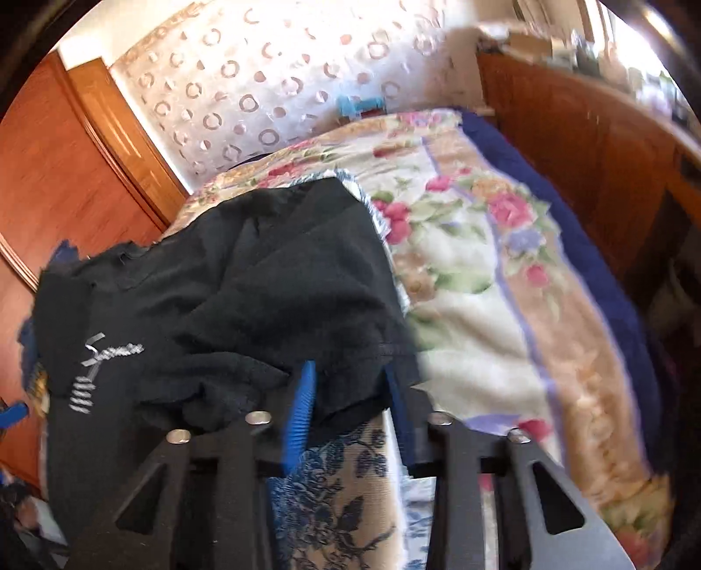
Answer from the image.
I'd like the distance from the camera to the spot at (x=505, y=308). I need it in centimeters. Roughly 40.3 centimeters from the viewpoint.
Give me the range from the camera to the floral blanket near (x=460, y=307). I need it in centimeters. Its depth is about 43.3 centimeters.
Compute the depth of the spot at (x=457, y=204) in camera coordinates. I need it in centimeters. 58.0 centimeters, roughly.
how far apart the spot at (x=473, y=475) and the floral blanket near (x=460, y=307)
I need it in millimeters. The distance is about 414 millimeters.
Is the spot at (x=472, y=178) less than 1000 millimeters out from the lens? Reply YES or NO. YES.
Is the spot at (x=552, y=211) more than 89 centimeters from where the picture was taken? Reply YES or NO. NO.
